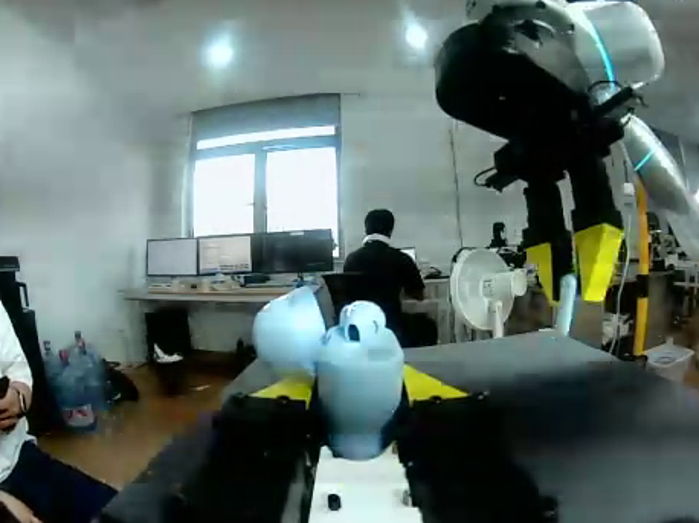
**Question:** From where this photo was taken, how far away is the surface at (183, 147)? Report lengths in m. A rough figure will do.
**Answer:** 3.0

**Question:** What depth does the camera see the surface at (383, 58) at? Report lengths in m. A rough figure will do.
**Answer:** 2.4

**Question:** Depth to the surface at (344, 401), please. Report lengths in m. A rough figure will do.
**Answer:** 0.1

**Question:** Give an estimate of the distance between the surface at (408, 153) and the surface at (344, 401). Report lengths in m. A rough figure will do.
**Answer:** 3.0

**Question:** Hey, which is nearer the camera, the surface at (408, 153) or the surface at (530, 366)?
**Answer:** surface at (530, 366)

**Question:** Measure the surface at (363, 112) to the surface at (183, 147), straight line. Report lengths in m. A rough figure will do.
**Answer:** 2.0

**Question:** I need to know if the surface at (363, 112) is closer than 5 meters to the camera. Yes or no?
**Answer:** Yes.

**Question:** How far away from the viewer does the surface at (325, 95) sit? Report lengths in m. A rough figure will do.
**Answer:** 2.9

